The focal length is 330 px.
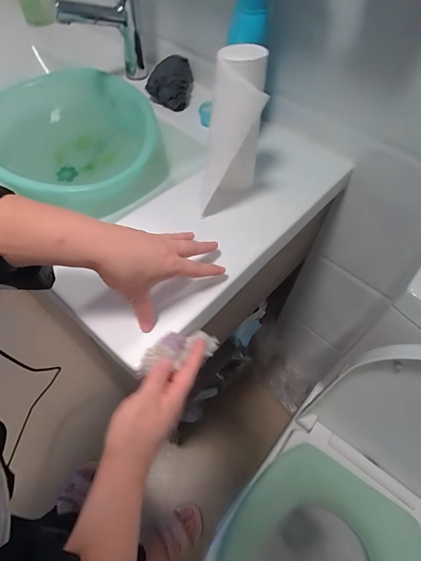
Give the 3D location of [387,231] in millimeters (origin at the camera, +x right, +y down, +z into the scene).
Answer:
(327, -91, 611)

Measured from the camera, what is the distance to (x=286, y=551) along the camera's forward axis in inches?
30.40

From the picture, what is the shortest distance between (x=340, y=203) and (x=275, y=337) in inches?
21.09

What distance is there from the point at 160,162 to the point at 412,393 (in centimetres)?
81.8

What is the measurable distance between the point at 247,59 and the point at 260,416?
1074 millimetres

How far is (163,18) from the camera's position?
68.7cm

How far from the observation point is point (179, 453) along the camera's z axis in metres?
1.095

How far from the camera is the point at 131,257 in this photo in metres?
0.316

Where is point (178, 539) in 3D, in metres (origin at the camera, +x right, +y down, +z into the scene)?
(-0.091, 0.727, 0.925)

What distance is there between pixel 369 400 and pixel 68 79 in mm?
1051

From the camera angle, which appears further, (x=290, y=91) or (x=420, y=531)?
(x=420, y=531)

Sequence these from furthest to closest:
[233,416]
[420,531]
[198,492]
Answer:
[233,416], [198,492], [420,531]

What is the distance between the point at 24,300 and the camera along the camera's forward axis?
1228 millimetres

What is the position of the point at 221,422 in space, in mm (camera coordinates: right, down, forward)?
(41, 502, 1165)

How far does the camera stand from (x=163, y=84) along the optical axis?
2.084 feet

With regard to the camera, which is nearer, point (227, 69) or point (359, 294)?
point (227, 69)

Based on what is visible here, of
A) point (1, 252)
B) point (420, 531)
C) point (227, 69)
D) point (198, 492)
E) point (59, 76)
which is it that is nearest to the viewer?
point (1, 252)

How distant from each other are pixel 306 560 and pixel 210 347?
0.682 metres

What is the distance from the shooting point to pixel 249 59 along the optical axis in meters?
0.383

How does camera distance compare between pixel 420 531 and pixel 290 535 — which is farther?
pixel 290 535

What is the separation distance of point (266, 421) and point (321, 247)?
2.275ft

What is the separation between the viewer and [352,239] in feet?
2.206

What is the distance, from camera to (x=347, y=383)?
0.855 metres
